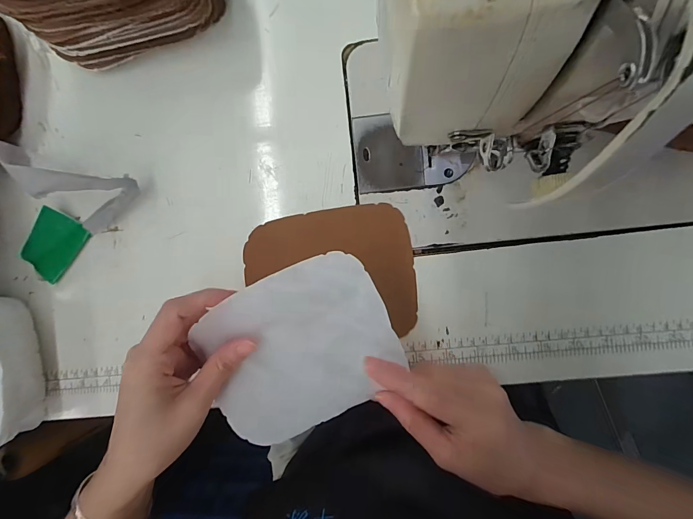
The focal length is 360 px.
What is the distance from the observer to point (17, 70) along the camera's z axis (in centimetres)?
33.1

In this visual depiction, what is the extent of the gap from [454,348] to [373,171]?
0.529ft

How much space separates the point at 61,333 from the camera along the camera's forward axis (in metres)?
0.33

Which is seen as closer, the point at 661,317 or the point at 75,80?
the point at 661,317

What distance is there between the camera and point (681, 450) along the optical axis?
3.302 ft

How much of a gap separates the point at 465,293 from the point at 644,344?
0.14 meters

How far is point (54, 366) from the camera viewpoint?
13.00 inches

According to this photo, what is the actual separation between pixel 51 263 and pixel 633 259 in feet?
1.62

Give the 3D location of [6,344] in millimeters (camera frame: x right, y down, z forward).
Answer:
(-281, 70, 298)

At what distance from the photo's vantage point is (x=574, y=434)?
2.970ft

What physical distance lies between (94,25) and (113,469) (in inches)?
12.66

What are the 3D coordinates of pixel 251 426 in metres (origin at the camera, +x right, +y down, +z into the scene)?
(-0.068, 0.119, 0.257)

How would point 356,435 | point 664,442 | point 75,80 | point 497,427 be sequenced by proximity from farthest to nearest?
point 664,442, point 356,435, point 75,80, point 497,427

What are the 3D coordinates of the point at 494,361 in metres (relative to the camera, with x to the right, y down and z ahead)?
(0.121, 0.084, 0.294)

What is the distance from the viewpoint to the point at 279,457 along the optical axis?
1.524ft

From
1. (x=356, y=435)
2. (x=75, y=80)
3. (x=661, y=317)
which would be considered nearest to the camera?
(x=661, y=317)

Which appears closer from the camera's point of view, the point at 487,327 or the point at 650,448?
the point at 487,327

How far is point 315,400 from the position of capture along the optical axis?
0.855 feet

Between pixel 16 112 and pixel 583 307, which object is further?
pixel 16 112

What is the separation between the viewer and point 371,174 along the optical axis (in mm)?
300

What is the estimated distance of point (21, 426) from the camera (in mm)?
306

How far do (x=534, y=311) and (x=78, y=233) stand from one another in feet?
1.32

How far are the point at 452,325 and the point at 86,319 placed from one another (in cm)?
32.8
